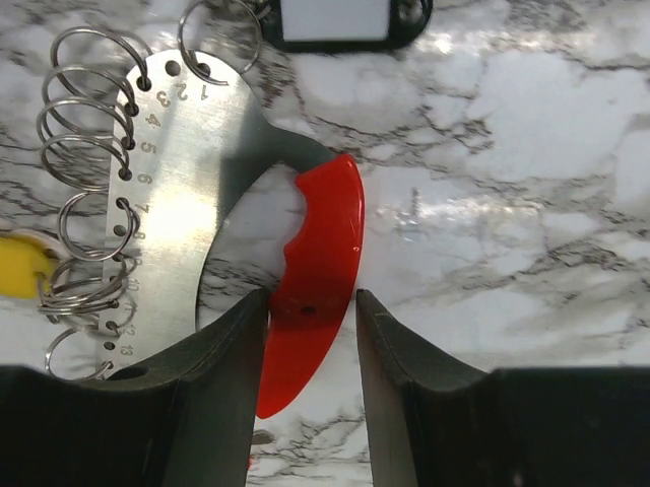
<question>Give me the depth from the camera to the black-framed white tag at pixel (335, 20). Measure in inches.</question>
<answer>4.5 inches</answer>
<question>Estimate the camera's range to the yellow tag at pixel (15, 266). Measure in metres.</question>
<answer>0.133 metres</answer>
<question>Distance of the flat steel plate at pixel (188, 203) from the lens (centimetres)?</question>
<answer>13.3 centimetres</answer>
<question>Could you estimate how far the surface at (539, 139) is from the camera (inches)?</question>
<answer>5.3 inches</answer>
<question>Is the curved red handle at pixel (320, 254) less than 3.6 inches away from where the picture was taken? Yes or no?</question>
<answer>no</answer>
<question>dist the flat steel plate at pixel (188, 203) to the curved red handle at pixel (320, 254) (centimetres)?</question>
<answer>4.8 centimetres</answer>
